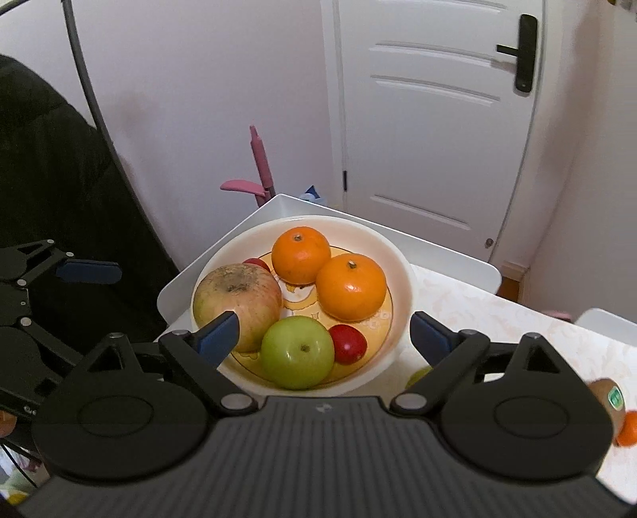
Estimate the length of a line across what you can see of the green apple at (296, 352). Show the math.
Physical size ≈ 5.2 cm
Edge pixels: (259, 352), (334, 352)
Size in the image = 334 - 259 = 75 px
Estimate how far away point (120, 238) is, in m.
0.474
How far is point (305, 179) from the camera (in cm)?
123.8
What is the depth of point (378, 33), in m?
0.874
